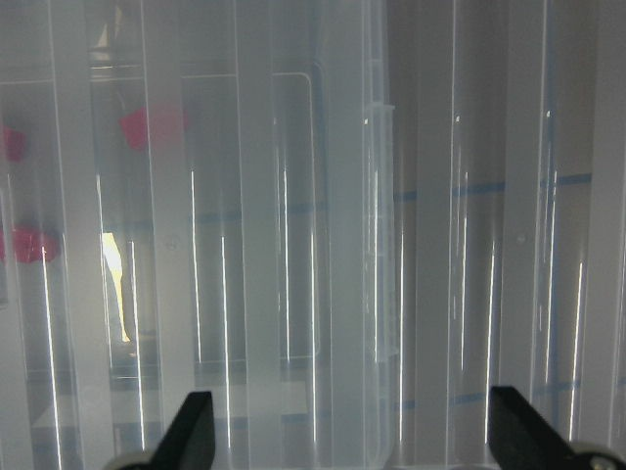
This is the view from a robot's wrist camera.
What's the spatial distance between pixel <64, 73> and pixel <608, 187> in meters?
0.378 meters
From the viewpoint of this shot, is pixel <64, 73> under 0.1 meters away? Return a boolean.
False
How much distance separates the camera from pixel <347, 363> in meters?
0.328 meters
